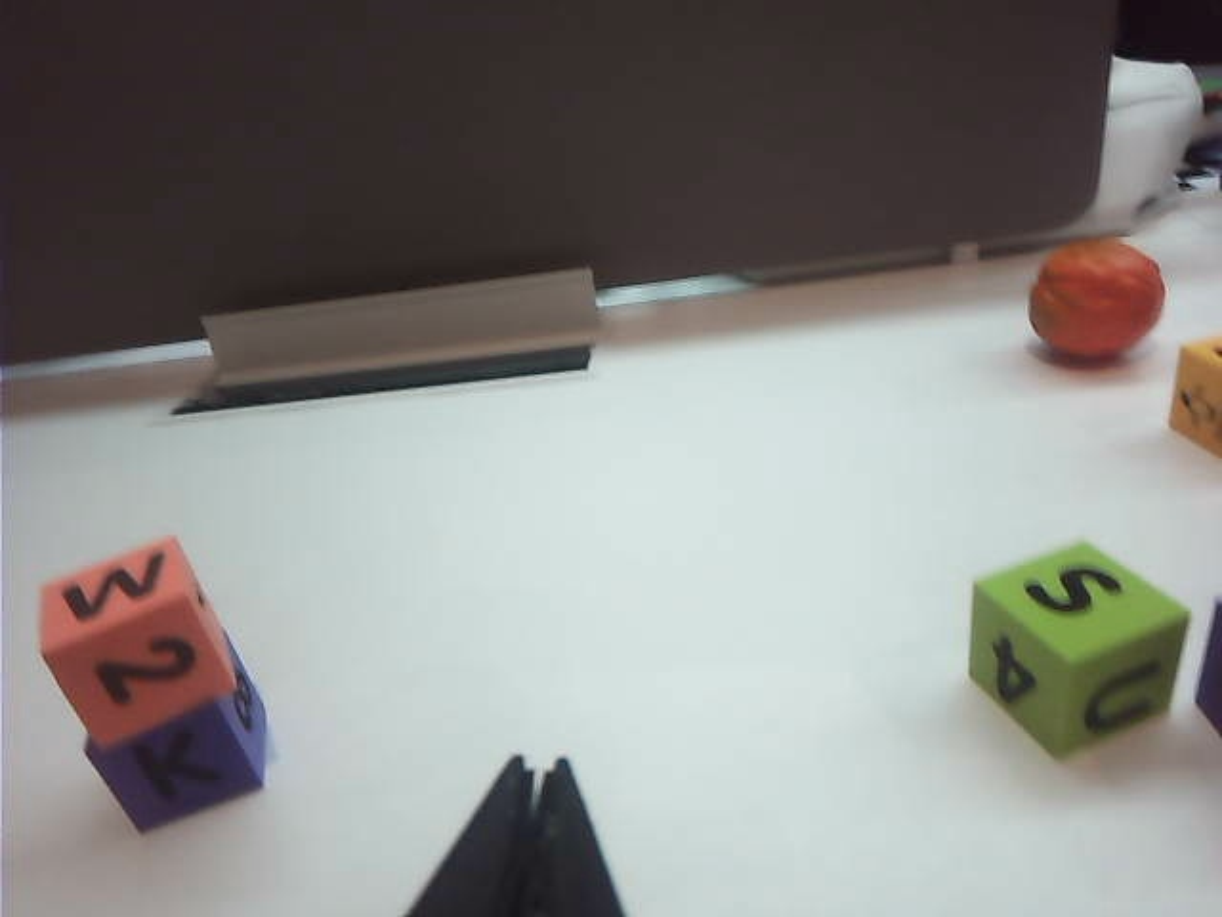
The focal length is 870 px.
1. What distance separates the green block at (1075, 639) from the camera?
29.7 centimeters
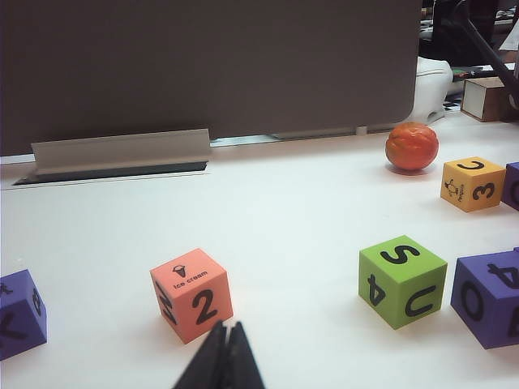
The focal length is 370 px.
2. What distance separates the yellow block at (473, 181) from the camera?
44.7 centimeters
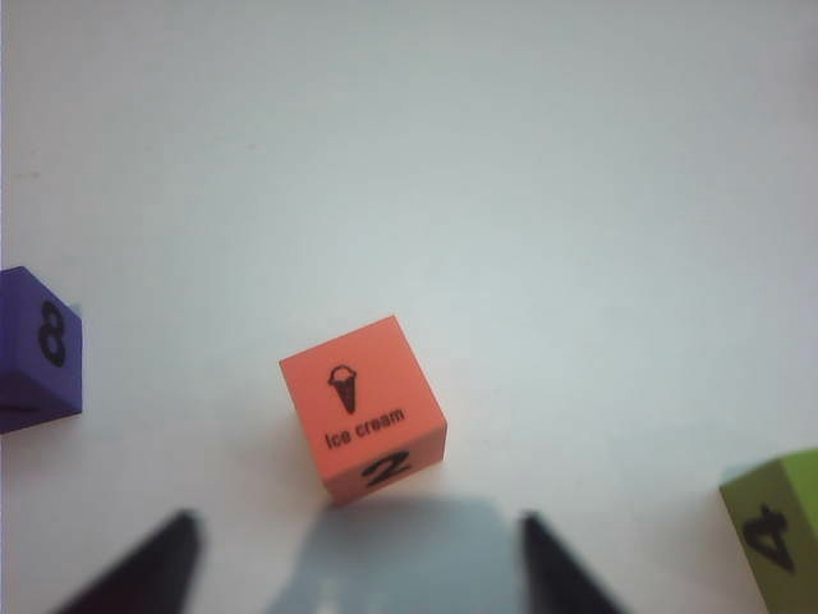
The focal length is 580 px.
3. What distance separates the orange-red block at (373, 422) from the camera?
21.5 centimeters
